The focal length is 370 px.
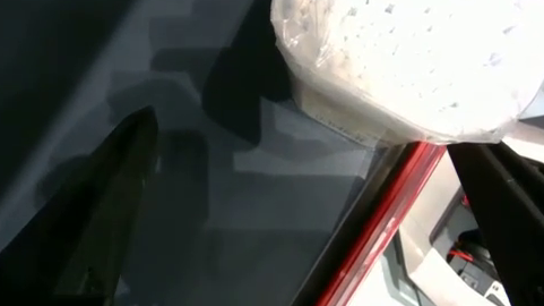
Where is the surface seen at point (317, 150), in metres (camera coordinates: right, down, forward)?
(0.019, -0.001, 0.160)

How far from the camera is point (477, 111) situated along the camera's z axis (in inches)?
3.35

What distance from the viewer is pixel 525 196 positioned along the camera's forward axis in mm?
90

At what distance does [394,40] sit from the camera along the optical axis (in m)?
0.08

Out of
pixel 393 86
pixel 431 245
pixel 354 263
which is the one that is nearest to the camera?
pixel 393 86

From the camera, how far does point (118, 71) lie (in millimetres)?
169

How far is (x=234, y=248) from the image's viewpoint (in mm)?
160

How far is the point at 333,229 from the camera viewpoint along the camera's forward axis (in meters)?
0.16

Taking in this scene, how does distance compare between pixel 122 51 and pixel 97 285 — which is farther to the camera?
pixel 122 51

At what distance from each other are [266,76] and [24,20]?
119 millimetres

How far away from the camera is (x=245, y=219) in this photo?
160mm

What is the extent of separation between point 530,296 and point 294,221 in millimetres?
89

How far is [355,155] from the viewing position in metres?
0.16

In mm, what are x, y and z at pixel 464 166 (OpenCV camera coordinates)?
(60, 4, 115)

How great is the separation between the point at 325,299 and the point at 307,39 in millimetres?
117

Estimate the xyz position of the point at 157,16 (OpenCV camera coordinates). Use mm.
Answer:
(-53, -63, 169)

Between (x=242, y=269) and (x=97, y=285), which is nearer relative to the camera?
(x=97, y=285)

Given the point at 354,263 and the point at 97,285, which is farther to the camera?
the point at 354,263

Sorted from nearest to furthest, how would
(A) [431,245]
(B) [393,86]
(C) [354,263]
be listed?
(B) [393,86] < (C) [354,263] < (A) [431,245]

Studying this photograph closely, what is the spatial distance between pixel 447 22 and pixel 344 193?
9.1 cm

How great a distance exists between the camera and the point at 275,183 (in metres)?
0.16

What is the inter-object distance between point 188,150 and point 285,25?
93 mm

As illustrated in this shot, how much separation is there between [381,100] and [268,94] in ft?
0.28
